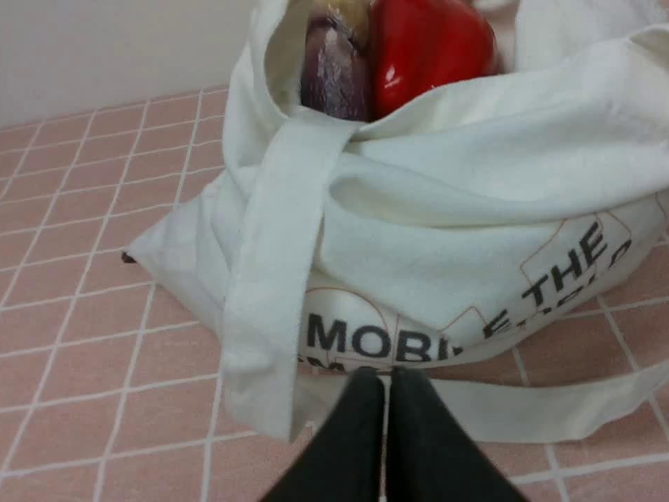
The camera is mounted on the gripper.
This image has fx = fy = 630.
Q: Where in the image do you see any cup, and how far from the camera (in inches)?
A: not found
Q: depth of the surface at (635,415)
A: 9.8 inches
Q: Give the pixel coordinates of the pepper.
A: (426,48)
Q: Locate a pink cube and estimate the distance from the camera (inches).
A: can't see any pink cube
